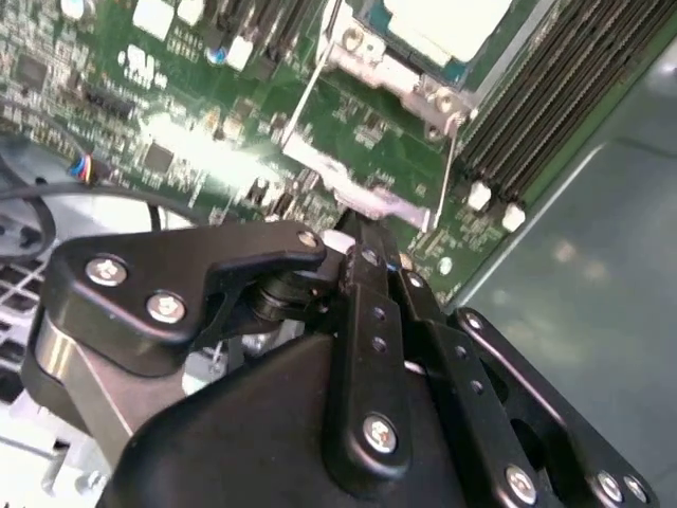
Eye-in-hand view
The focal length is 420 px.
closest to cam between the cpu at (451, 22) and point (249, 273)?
Point (249, 273).
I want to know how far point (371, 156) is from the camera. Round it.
19 cm.
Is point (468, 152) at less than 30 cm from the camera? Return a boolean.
True
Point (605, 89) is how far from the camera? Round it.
18 cm.
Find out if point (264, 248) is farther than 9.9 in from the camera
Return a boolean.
False
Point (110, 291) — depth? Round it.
7 cm.
